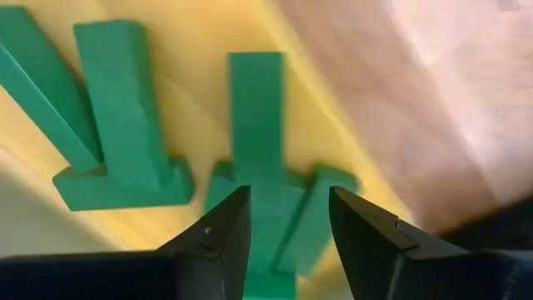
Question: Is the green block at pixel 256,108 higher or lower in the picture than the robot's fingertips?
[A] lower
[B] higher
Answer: [B] higher

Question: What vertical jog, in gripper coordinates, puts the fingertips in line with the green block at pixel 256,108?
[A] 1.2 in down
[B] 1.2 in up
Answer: [B] 1.2 in up

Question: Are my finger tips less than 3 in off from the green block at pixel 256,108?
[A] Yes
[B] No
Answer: [A] Yes

